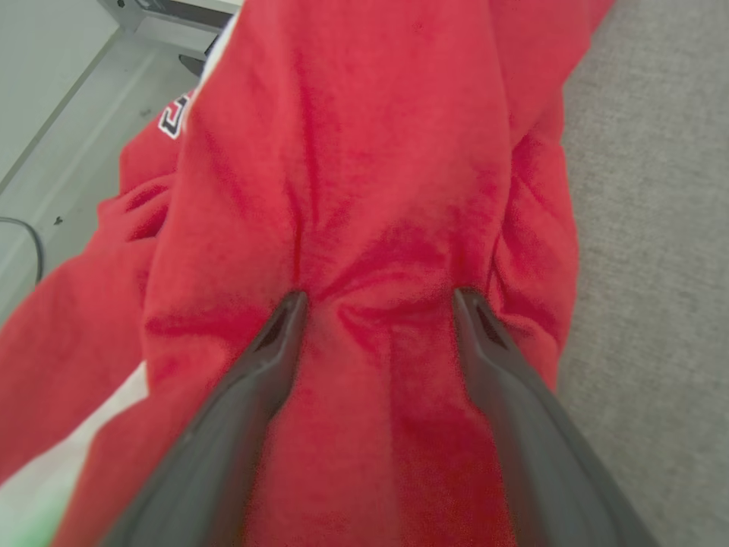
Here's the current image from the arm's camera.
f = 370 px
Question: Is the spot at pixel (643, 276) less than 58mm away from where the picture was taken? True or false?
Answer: False

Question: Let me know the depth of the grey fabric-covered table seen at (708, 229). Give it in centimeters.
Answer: 9.8cm

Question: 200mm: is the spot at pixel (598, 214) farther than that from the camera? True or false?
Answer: False

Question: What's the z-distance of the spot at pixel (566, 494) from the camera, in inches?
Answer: 2.2in

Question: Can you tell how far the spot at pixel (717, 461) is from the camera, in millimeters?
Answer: 85mm

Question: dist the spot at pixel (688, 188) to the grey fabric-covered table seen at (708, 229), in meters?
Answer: 0.013m

